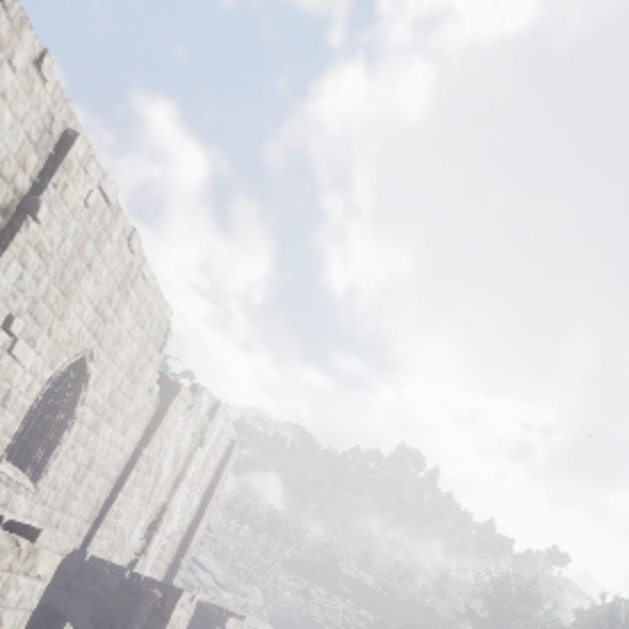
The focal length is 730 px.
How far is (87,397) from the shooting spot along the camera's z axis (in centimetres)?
1884

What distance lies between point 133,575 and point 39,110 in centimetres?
1373

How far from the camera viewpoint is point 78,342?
1763cm

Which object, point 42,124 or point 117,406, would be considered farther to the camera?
point 117,406

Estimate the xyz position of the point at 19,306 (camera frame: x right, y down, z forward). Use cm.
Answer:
(-509, 3, 1453)

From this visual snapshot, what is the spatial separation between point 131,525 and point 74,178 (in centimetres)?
1313

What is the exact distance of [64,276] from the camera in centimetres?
1619

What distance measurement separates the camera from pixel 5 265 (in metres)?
13.8

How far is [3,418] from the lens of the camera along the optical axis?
15766 mm

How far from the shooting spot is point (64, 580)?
20.4 m

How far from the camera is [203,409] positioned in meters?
27.0

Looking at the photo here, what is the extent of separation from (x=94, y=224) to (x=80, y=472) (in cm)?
683

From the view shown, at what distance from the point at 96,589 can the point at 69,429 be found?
4934 mm

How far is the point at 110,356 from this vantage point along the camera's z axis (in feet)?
63.2

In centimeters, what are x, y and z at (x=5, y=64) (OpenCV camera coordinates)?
(-441, -356, 1278)

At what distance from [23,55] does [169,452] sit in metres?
14.7

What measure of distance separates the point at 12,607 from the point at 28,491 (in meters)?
5.98

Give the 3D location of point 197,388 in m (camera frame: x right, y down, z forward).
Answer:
(-3.82, 2.77, 26.44)

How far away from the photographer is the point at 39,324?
1589 cm
